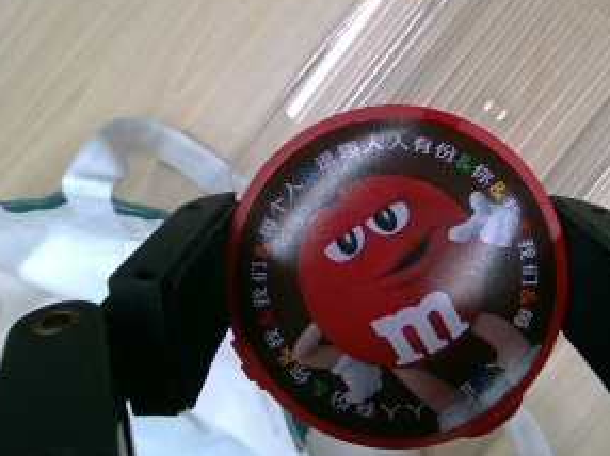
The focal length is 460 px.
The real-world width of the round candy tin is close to 6.5cm.
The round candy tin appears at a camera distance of 8.8cm.
